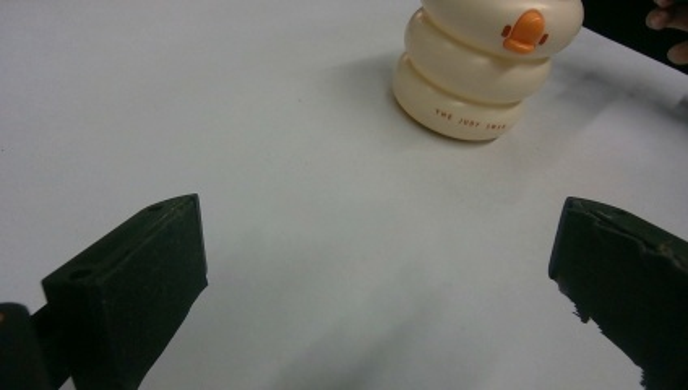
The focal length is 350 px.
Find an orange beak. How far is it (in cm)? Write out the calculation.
Location: (524, 31)
Edge pixels: (514, 24), (539, 40)
Span in the image = √((539 - 514)² + (40 - 24)²) = 30 px
Real span ≈ 1.7 cm
Depth = focal length × real span / span in the image = 350 × 1.7 / 30 = 19.8 cm
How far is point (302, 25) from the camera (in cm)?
33.9
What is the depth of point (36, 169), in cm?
17.5
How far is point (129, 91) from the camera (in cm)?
22.7
